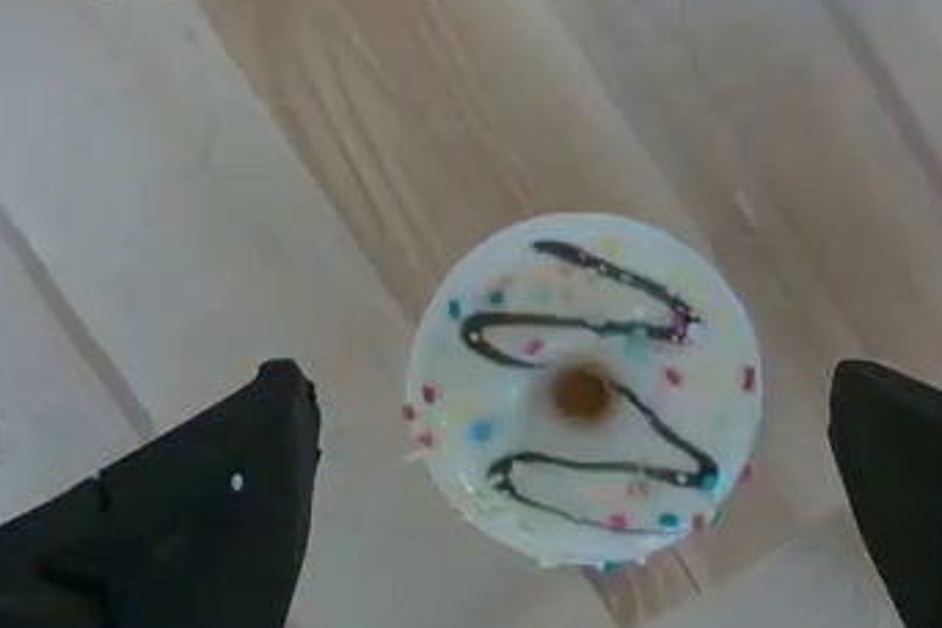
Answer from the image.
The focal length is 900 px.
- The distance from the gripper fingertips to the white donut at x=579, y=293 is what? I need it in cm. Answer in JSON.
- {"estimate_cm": 1.4}
